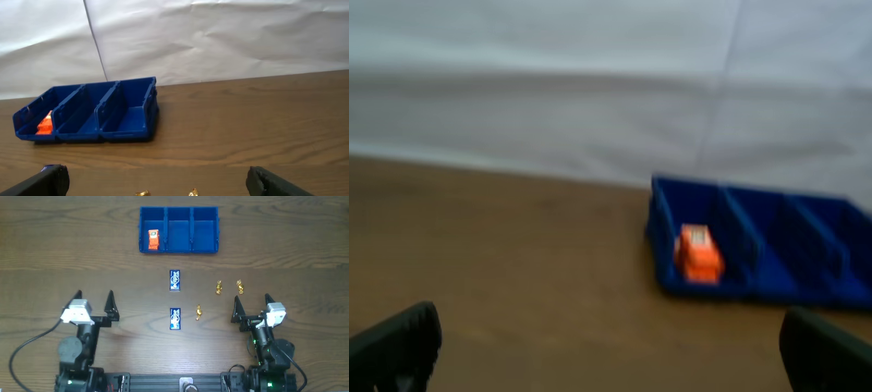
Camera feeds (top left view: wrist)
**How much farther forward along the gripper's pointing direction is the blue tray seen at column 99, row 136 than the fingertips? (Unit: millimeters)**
~239 mm

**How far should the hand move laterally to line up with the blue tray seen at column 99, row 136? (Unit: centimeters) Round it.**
13 cm to the left

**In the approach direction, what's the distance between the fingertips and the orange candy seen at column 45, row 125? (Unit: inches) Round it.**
~11 in

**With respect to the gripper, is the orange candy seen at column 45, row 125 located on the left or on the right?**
left

